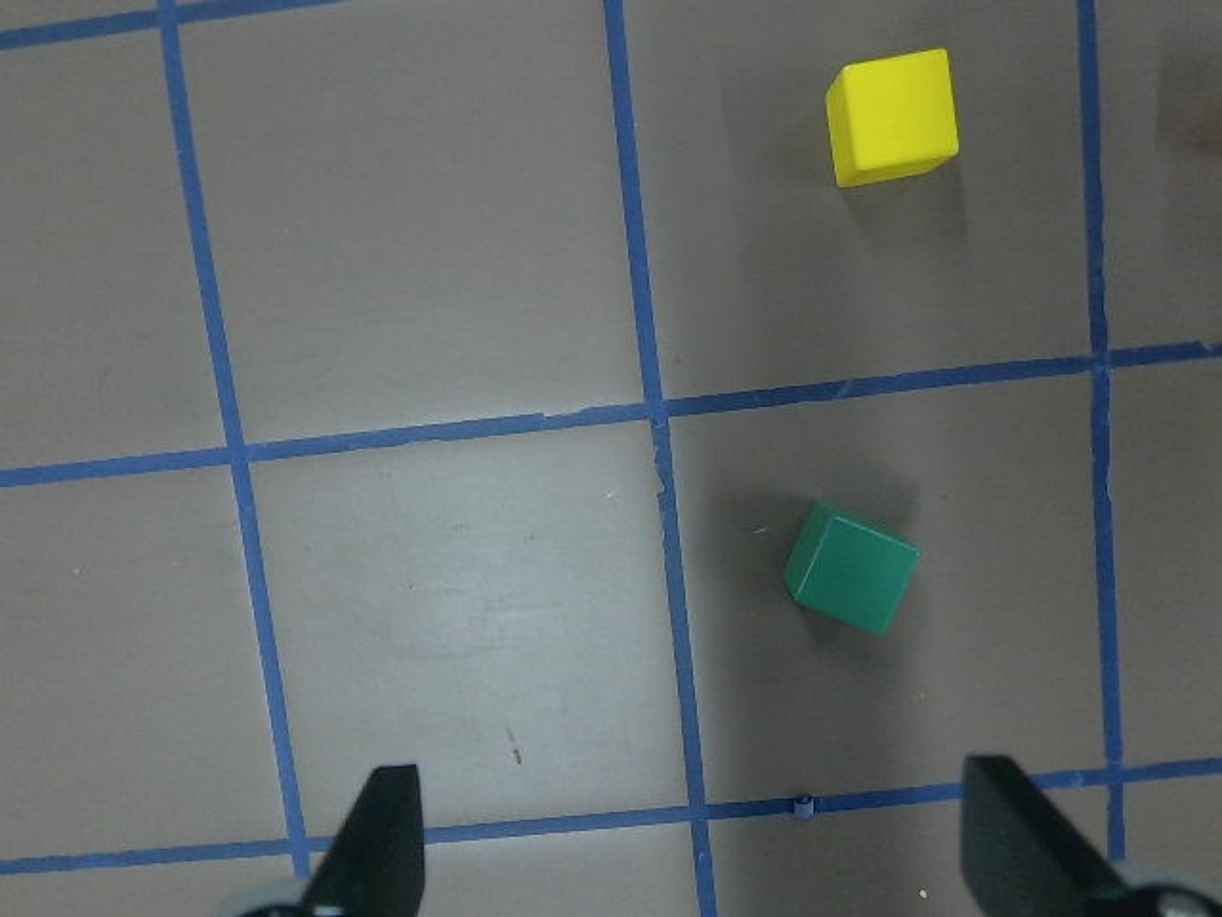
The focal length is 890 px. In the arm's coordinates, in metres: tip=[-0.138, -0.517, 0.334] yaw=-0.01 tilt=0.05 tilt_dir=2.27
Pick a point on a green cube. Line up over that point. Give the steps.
Green cube: pixel (850, 568)
Going straight down, the gripper lands at: (661, 516)
Offset right in the picture ≈ 0.095 m
Offset up in the picture ≈ -0.021 m
Picture right, in the arm's axes = (cos(yaw), sin(yaw)) = (cos(-0.01), sin(-0.01)) = (1.000, -0.010)
Picture up, in the arm's axes = (-sin(yaw), cos(yaw)) = (0.010, 1.000)
Move = offset right · picture right + offset up · picture up = 0.095 · (1.000, -0.010) + (-0.021) · (0.010, 1.000) = (0.095, -0.022) m
Goal = tip + move = (-0.138, -0.517) + (0.095, -0.022) = (-0.043, -0.539) m
Distance to move = √(0.095² + (-0.022)²) = 0.098 m
Lined up before the move (within 0.02 m)? 0.098 ≥ 0.02, so no
